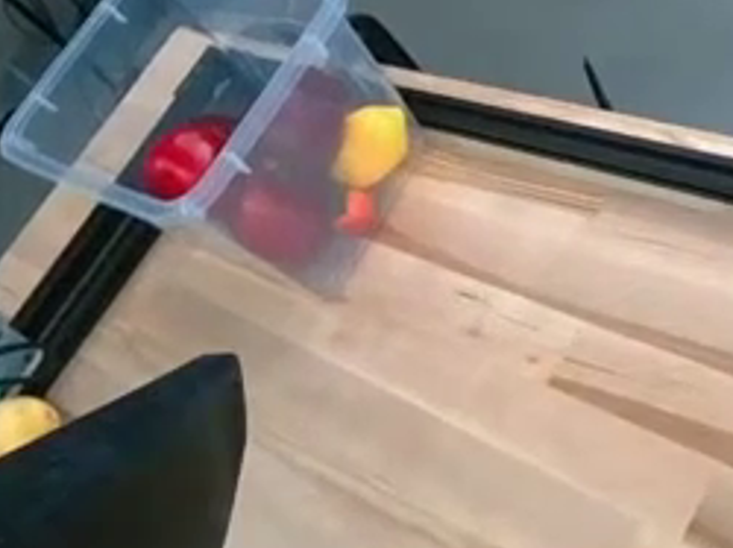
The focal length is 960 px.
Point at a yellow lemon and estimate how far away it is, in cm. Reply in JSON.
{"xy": [376, 145], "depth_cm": 65.1}
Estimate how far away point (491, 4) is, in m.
2.156
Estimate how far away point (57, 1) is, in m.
2.833
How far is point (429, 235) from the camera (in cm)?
65.0
